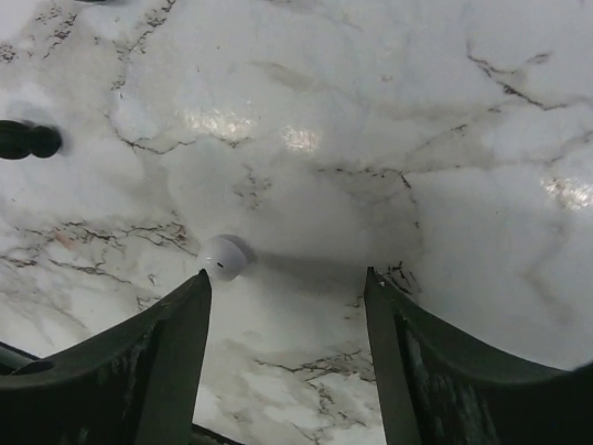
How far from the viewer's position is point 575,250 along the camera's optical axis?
4.96 inches

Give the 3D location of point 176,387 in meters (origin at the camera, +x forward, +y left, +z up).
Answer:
(0.109, 0.030, -0.042)

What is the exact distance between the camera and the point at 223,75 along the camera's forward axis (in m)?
0.14

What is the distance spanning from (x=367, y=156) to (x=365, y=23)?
38mm

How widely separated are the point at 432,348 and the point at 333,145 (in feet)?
0.25

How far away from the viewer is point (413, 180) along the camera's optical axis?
0.13m

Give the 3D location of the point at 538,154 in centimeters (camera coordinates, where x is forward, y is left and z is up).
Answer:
(11.9, -6.8, 1.9)

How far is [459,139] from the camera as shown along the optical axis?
12.5cm

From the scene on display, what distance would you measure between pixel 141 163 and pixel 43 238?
0.08 metres

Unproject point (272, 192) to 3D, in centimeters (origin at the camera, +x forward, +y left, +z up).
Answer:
(15.3, 0.8, 1.1)

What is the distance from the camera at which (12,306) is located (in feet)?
0.79

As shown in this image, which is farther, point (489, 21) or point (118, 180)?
point (118, 180)

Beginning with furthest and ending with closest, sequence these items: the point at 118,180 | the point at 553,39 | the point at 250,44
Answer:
the point at 118,180 → the point at 250,44 → the point at 553,39

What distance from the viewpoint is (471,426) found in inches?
2.20

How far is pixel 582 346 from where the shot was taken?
5.40 inches

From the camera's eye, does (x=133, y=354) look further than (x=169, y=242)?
No

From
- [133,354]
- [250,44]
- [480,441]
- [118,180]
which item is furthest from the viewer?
[118,180]

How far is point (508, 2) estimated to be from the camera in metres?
0.11

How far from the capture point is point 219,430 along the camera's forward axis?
0.22 metres

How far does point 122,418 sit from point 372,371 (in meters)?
0.11

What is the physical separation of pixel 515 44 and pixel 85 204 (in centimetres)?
17.1

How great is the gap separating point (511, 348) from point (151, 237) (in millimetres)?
145

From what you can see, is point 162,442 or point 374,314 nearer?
point 162,442
